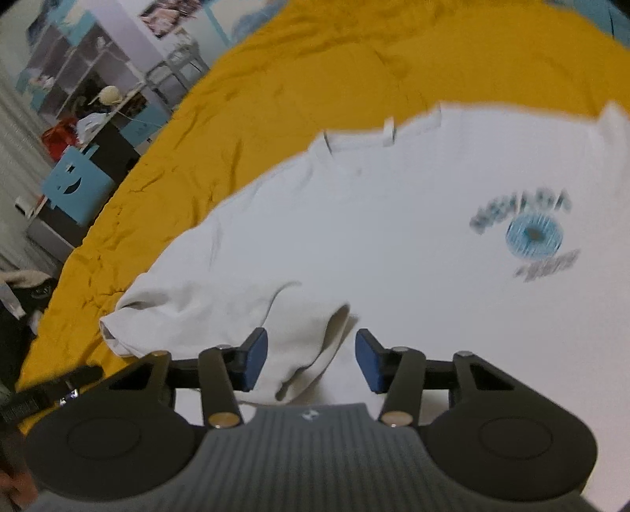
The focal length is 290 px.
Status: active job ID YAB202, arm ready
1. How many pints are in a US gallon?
Eight pints
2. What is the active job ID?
The active job ID is YAB202.
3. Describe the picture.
A black gripper with blue-tipped fingers hovers over a white shirt with a printed design, laid on a yellow cover, with a desk and a blue chair in the background.
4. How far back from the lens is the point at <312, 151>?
13.4 inches.
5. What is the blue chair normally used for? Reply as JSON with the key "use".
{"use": "sitting"}
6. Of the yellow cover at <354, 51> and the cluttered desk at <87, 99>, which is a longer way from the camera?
The cluttered desk.
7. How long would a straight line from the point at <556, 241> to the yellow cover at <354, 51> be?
24.5 inches.
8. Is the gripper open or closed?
It's open
